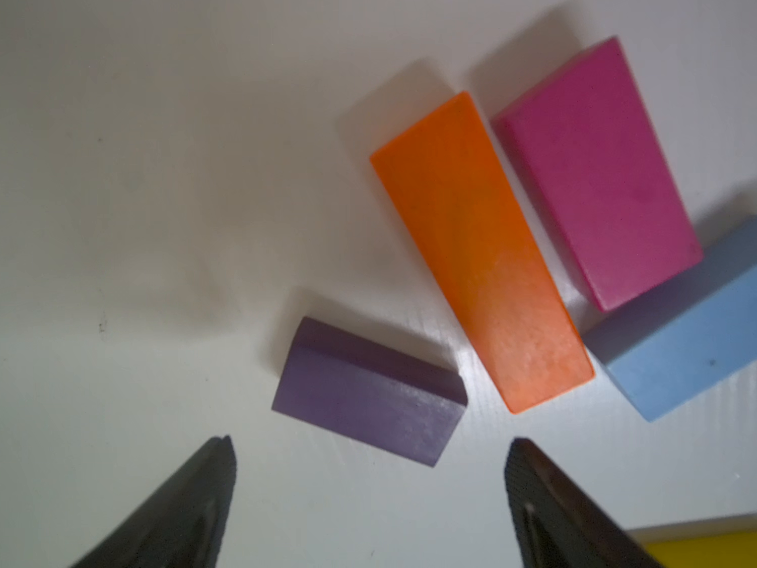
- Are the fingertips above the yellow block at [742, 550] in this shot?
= yes
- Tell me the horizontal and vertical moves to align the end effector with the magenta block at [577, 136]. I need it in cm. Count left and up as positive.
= [-5, +8]
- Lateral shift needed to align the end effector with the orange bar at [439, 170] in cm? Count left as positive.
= -2
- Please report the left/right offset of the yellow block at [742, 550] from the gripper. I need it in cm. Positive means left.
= -15
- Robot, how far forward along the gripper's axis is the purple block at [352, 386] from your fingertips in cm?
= 2
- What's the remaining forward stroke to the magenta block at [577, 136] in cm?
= 2
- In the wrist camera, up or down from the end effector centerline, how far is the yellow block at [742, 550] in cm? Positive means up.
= -7
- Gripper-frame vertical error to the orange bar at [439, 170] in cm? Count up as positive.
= +7
